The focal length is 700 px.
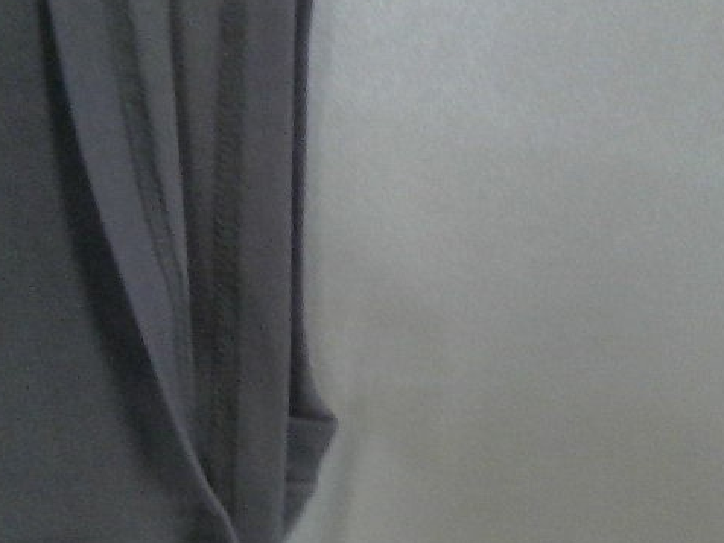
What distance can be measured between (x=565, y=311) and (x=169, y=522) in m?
0.138

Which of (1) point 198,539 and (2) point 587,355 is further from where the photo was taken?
(2) point 587,355

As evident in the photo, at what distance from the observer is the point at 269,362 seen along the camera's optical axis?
206 mm

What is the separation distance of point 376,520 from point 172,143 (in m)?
0.127

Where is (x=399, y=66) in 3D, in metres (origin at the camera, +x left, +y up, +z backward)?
(-0.011, 0.063, -0.216)

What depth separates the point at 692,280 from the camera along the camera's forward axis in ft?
0.788

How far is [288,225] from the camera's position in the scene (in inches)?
8.19

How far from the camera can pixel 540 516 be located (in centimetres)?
22.7

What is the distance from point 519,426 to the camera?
225 millimetres

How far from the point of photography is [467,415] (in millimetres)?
221

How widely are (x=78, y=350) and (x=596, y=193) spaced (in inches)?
6.58

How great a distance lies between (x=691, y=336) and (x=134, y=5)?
0.205 m

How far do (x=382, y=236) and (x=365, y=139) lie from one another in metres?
0.030

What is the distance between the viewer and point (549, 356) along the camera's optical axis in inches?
8.97

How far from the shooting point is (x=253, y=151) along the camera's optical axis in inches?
8.10

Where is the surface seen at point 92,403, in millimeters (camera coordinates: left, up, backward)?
(75, -37, -195)

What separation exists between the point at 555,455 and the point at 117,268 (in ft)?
0.487

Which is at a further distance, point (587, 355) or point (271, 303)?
point (587, 355)

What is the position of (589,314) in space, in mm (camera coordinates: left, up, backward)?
(-75, -14, -231)

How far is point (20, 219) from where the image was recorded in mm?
191
